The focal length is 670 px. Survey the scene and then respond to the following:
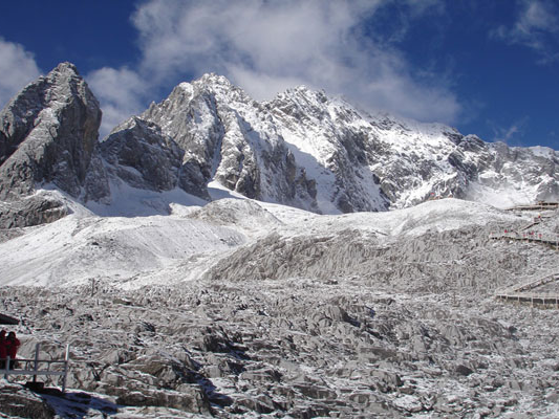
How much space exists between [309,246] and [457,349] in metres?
39.4

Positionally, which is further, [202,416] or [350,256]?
[350,256]

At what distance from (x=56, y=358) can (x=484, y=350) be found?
79.1 feet

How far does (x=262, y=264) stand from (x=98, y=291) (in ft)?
78.7

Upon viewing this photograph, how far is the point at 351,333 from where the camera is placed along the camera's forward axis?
1497 inches

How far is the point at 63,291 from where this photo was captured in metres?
55.1

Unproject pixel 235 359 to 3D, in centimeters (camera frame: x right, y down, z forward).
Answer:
(-202, 692, 3069)

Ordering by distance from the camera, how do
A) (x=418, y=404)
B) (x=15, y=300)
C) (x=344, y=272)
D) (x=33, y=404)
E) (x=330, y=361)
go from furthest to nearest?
(x=344, y=272) > (x=15, y=300) > (x=330, y=361) > (x=418, y=404) > (x=33, y=404)

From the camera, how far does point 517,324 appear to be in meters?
46.1

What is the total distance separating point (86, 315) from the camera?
3532 cm

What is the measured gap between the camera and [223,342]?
32.8 metres

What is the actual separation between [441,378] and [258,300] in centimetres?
1711

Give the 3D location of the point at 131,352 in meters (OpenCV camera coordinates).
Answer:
(-6.17, 5.97, 27.85)

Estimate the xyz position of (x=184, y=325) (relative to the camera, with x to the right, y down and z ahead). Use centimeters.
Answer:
(-488, 593, 3413)

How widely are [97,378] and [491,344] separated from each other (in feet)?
80.4

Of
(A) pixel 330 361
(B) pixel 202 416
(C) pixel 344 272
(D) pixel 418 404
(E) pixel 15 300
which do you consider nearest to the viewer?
(B) pixel 202 416

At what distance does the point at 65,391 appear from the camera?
900 inches

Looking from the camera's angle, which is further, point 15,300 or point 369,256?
point 369,256

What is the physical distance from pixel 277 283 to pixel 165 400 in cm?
3669

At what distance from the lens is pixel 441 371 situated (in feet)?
110

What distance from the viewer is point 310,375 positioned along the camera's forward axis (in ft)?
99.3

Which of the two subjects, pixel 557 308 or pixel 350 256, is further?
pixel 350 256

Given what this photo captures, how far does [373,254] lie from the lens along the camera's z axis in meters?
70.8
